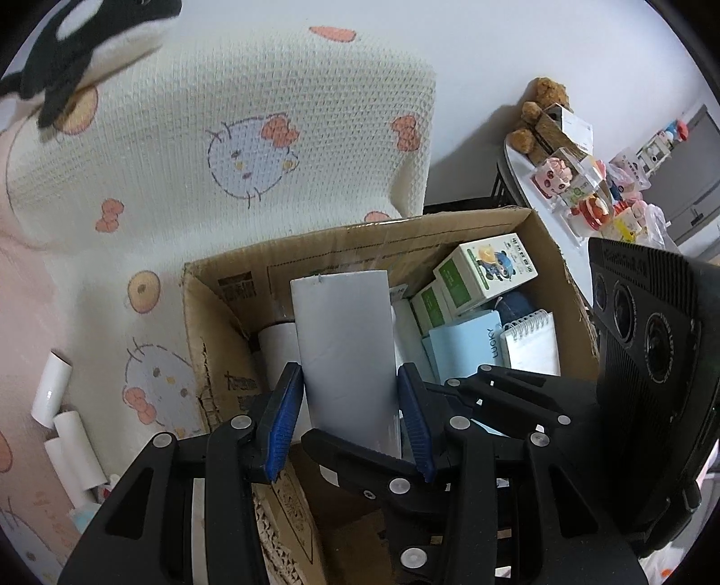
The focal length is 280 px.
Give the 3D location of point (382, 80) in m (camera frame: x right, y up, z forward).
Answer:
(0.031, 0.243, 0.236)

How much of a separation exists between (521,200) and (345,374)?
1.936 feet

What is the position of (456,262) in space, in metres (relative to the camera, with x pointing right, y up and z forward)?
(0.085, 0.031, 0.218)

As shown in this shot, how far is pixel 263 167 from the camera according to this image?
0.30 m

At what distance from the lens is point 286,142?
278mm

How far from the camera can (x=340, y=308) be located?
10.0 cm

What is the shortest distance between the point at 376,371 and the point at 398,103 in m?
0.32

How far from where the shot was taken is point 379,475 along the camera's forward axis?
75 mm

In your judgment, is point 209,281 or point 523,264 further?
point 523,264

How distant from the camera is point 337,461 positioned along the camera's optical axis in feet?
0.28

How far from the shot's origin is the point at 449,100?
450 mm

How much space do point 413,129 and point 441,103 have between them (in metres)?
0.25

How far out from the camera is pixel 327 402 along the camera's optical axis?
10.6 centimetres

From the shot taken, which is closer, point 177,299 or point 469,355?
point 469,355

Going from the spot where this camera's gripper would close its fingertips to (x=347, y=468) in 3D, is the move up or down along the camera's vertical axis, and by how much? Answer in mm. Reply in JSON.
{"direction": "down", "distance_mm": 21}

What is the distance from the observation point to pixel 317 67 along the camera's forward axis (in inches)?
7.91

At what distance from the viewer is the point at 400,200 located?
42.5cm

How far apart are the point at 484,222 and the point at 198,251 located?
0.34 m

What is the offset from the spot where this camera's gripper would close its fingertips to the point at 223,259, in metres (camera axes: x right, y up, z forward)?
(-0.070, 0.056, 0.006)

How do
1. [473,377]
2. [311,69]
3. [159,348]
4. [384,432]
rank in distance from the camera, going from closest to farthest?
[384,432], [473,377], [311,69], [159,348]

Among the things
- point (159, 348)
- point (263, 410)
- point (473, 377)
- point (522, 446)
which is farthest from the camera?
point (159, 348)

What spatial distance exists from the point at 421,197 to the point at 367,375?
38.0 cm

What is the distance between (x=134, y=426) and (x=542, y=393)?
0.41 m

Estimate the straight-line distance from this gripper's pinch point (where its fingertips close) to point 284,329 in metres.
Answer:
0.11

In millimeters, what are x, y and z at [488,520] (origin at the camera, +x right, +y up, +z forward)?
(29, -47, 40)

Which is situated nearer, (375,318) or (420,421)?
(420,421)

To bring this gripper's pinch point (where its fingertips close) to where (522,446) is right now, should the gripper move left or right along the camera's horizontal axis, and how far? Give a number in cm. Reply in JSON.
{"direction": "right", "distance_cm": 5.2}
